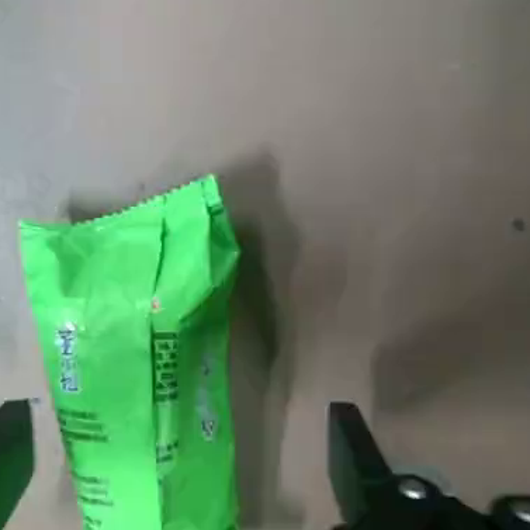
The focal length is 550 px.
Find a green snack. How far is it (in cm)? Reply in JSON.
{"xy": [135, 345], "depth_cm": 12.5}
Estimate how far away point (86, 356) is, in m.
0.128
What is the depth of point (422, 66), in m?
0.139
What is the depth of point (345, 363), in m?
0.160
